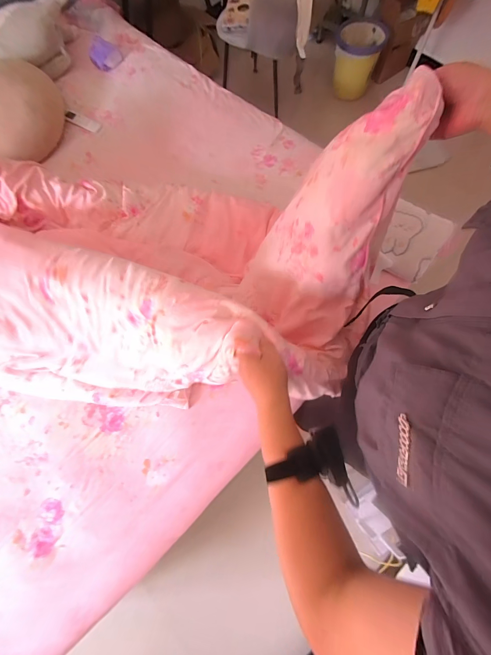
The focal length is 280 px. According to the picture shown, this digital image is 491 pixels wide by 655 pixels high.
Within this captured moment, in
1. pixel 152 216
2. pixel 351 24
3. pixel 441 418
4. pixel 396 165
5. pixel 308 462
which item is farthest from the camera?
pixel 351 24

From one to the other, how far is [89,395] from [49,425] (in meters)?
0.151

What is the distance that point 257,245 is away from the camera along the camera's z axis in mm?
845

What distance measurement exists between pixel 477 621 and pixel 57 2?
6.223ft

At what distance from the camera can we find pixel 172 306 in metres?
0.531

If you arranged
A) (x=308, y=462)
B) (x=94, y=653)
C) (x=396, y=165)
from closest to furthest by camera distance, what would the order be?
(x=308, y=462) < (x=396, y=165) < (x=94, y=653)

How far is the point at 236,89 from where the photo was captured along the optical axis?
5.944 feet

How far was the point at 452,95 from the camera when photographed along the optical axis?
35.7 cm

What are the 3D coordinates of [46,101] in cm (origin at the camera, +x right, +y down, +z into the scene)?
(-74.4, -84.2, 106.3)

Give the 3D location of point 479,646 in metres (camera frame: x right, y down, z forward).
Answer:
(0.102, 0.138, 0.124)

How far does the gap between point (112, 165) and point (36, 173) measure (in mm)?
314

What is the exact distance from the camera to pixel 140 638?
3.404 ft

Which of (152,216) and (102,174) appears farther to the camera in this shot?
(102,174)

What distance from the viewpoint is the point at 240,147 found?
42.54 inches

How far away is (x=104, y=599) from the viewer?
670 mm

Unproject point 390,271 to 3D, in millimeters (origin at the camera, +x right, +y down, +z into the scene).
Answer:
(436, -169, 856)

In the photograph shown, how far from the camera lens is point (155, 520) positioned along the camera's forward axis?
70.9 cm

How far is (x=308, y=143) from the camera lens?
3.459 feet

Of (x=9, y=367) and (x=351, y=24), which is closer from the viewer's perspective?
(x=9, y=367)

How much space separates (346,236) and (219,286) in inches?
16.61

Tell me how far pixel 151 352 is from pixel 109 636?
46.26 inches

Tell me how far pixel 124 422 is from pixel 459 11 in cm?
211.0
